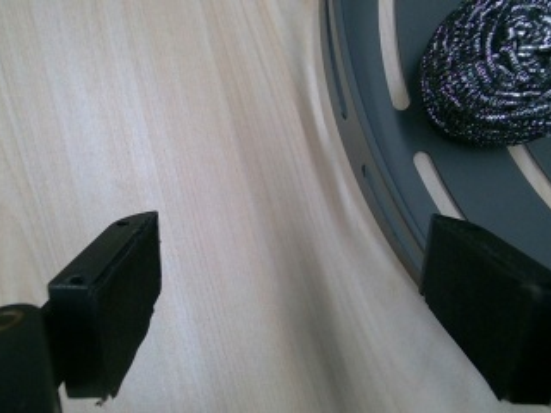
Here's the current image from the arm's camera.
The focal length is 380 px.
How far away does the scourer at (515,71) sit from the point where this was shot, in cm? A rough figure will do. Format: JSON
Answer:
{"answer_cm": 14}
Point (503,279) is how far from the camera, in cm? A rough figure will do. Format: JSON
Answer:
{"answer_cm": 7}
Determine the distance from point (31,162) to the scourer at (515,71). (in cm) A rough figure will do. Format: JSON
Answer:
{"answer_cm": 21}
